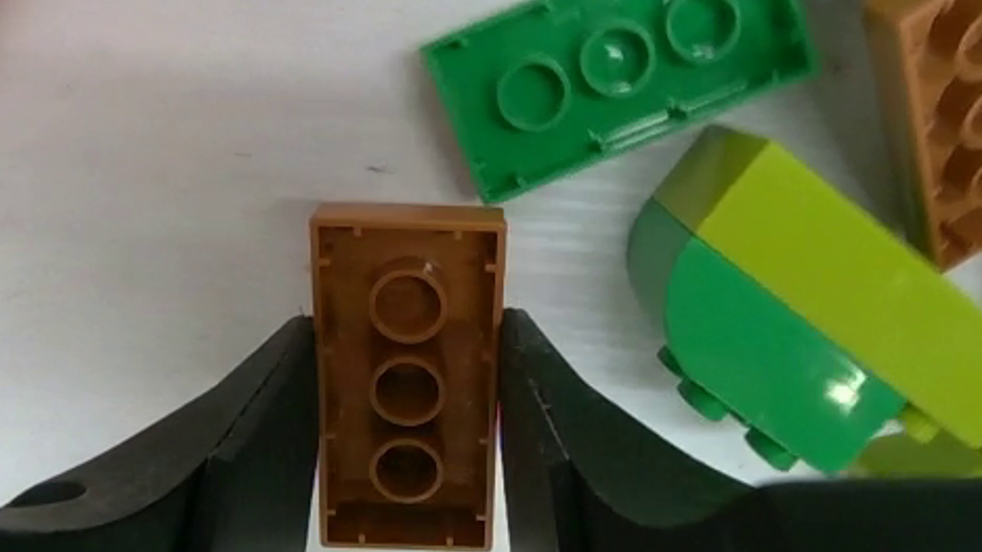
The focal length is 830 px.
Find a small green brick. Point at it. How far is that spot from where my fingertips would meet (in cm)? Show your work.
Where the fingertips would meet: pixel (411, 332), depth ≈ 14.9 cm
Small green brick: pixel (737, 192), depth ≈ 13.1 cm
Ahead = object depth - fingertip depth = 13.1 - 14.9 = -1.8 cm
Right of the fingertips ≈ 5.2 cm
Down from the fingertips ≈ -2.4 cm
Total distance = sqrt(ahead^2 + right^2 + down^2) = sqrt((-1.8)^2 + 5.2^2 + (-2.4)^2) = 6.0 cm
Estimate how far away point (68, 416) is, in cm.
17.8
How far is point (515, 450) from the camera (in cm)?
11.0
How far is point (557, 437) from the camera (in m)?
0.089
